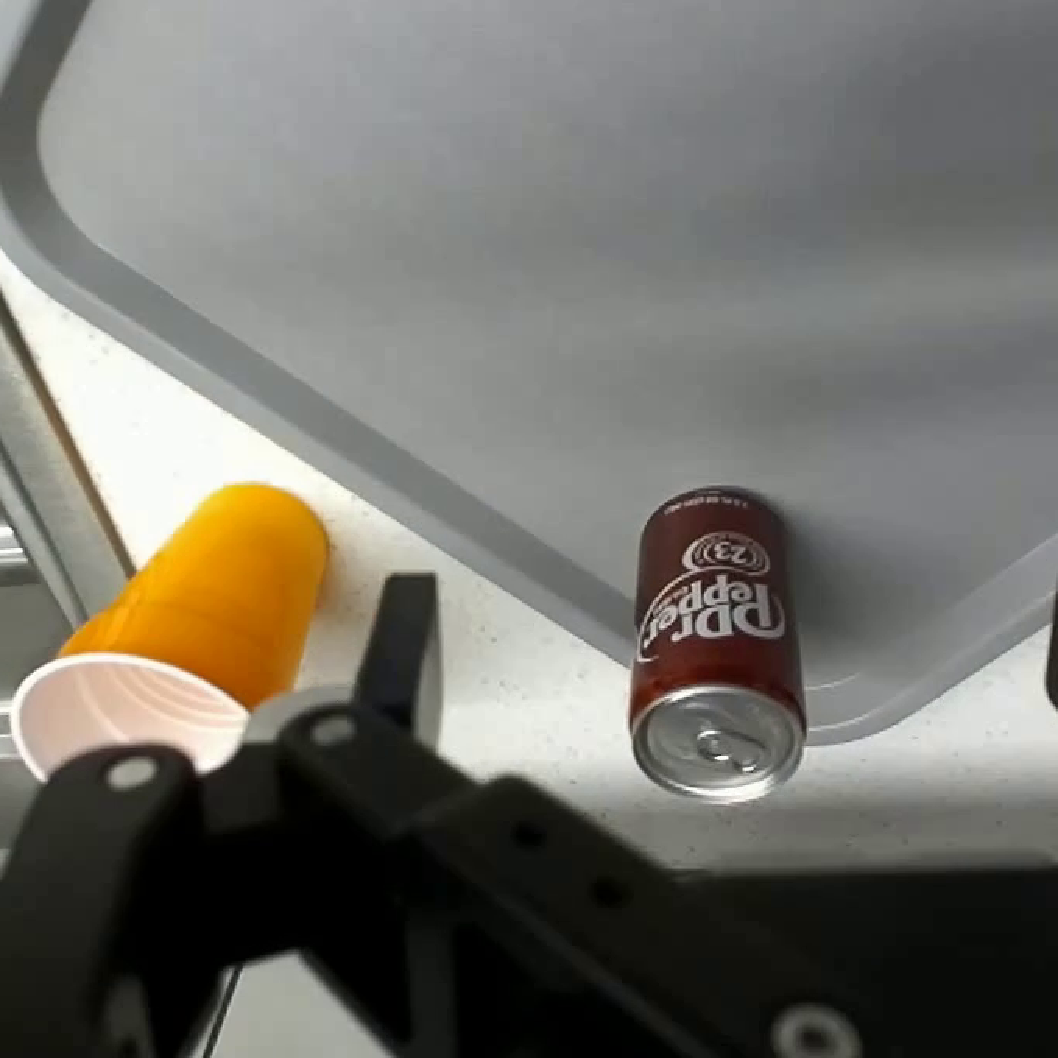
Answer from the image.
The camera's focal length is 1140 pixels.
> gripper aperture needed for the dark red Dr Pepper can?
53 mm
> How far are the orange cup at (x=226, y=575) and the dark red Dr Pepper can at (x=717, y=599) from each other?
171 mm
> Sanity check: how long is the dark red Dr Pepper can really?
114 mm
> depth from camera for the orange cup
402 mm
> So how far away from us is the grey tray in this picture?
367 mm
